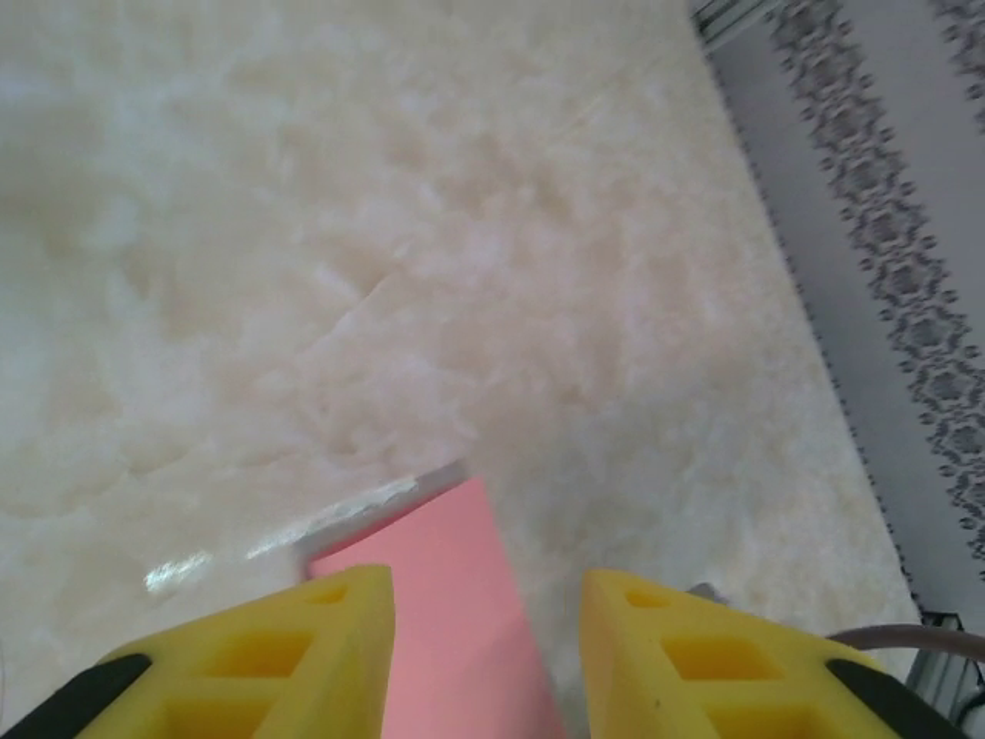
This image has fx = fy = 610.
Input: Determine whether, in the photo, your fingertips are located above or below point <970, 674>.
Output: above
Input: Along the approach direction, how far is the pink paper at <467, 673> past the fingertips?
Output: roughly 0.115 m
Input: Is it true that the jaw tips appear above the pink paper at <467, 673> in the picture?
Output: yes
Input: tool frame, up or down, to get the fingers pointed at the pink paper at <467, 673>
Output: down
